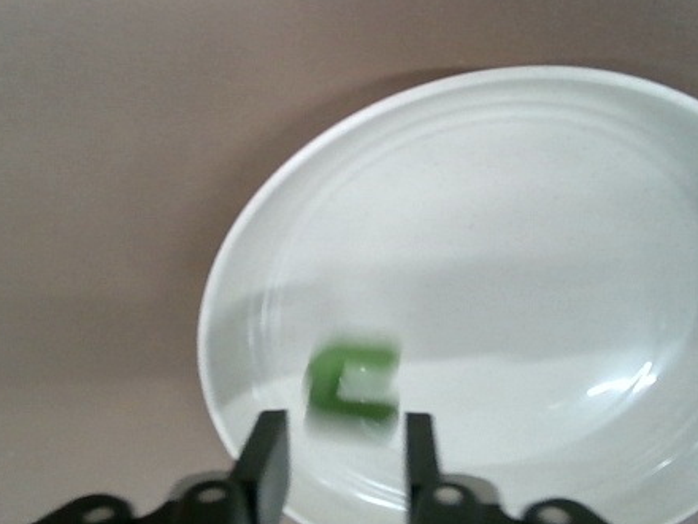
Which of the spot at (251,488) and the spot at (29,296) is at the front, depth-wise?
The spot at (251,488).
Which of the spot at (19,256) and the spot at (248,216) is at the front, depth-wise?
The spot at (248,216).
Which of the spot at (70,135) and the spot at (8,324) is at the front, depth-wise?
The spot at (70,135).
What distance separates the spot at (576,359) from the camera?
0.216 m.
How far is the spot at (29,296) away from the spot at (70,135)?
0.063 m.
